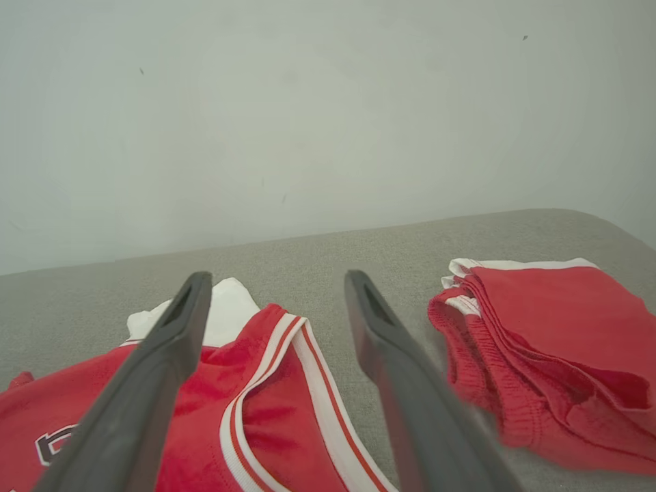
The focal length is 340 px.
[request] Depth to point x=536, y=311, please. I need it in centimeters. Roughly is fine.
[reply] Point x=536, y=311 sits 25 cm from the camera.
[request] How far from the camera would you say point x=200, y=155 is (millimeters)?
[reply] Point x=200, y=155 sits 542 mm from the camera.
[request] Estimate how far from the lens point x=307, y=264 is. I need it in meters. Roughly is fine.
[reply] Looking through the camera, point x=307, y=264 is about 0.39 m away.
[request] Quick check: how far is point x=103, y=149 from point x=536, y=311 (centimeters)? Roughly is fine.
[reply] Point x=536, y=311 lies at a distance from point x=103, y=149 of about 64 cm.
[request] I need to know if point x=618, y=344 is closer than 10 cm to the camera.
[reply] Nope
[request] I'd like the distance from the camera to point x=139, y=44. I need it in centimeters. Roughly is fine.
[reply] From where the picture was taken, point x=139, y=44 is about 46 cm away.
